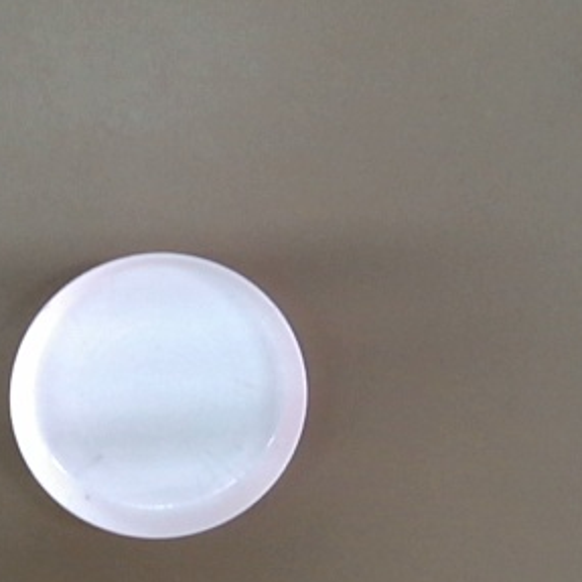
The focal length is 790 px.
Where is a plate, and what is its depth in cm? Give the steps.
Position in the image: (161, 374)
Endpoints: (11, 395), (305, 395)
Size in the image = 305 - 11 = 294 px
Physical size ≈ 18.4 cm
Distance = focal length * physical size / size in the image = 790 * 18.4 / 294 = 49.4 cm
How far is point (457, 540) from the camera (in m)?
0.56
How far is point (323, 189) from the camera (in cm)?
47.8
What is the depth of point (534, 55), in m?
0.47
